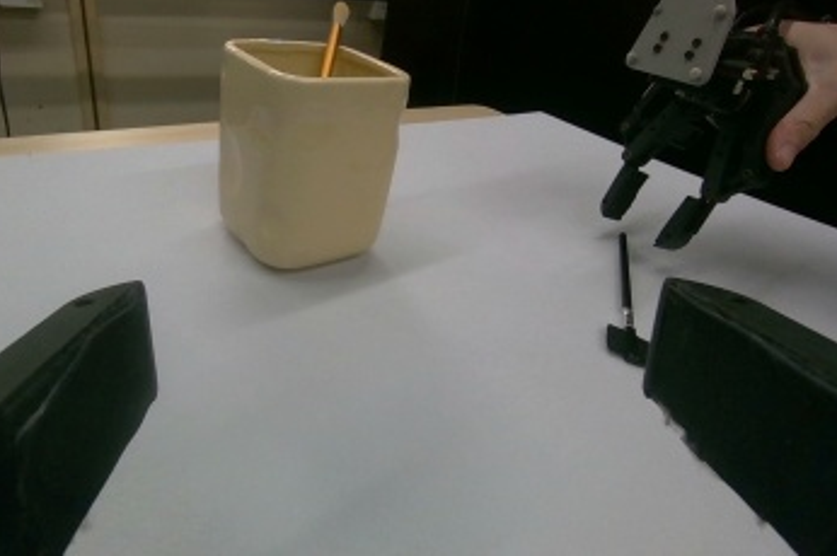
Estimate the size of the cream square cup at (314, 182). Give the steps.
Actual span ≈ 13.4 cm
Edge pixels: (314, 44), (314, 264)
Span in the image = 264 - 44 = 220 px
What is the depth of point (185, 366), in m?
0.23
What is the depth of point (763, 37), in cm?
29.3
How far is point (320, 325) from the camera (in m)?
0.26
